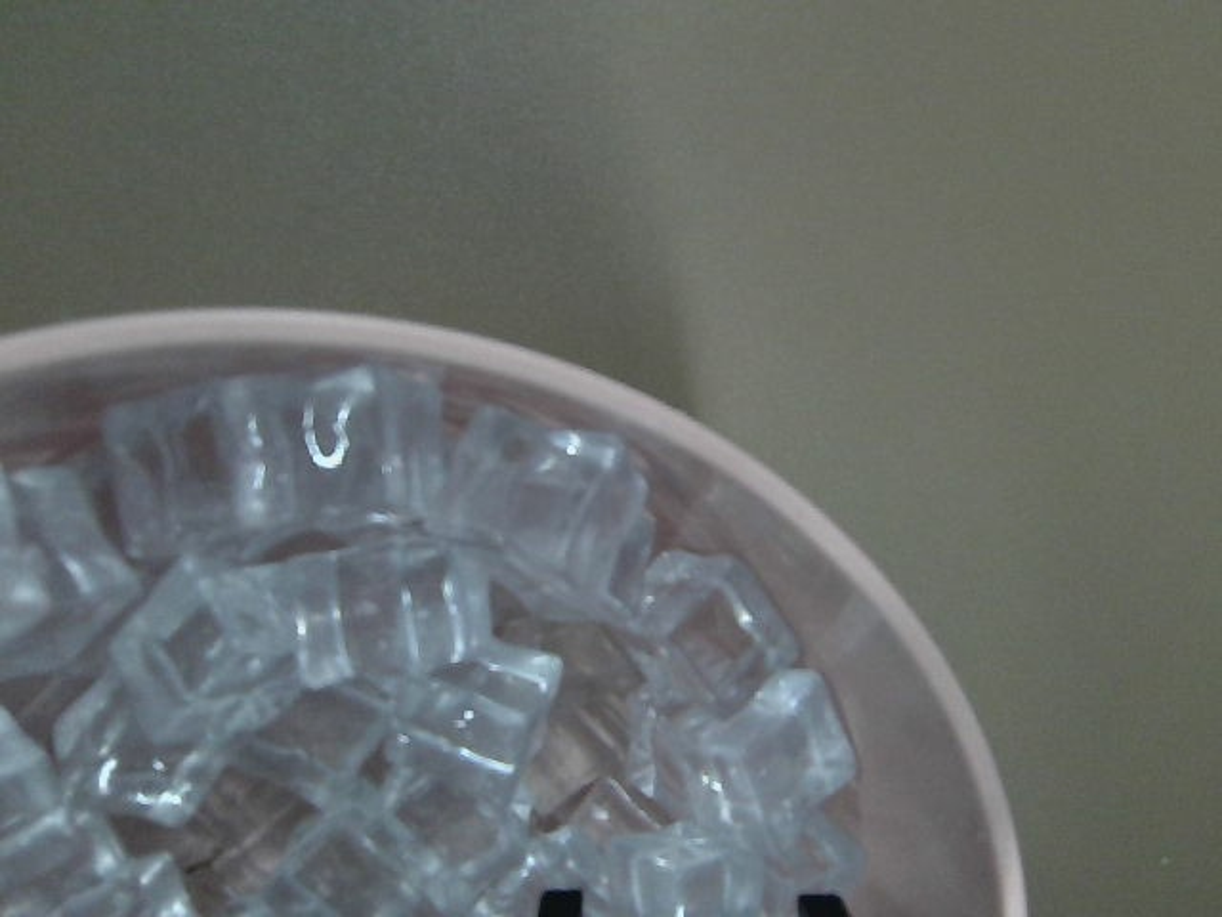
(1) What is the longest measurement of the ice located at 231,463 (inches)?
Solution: 1.9 in
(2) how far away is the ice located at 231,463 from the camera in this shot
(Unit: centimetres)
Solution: 12.5 cm
